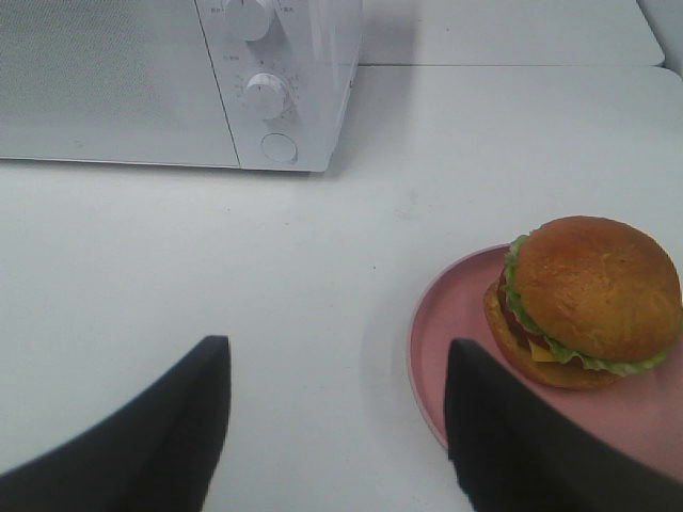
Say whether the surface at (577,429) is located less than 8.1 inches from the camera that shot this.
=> Yes
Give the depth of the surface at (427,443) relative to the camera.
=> Somewhere near 14.0 inches.
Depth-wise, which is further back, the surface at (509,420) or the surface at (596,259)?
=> The surface at (596,259) is more distant.
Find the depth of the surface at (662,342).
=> Roughly 12.6 inches.
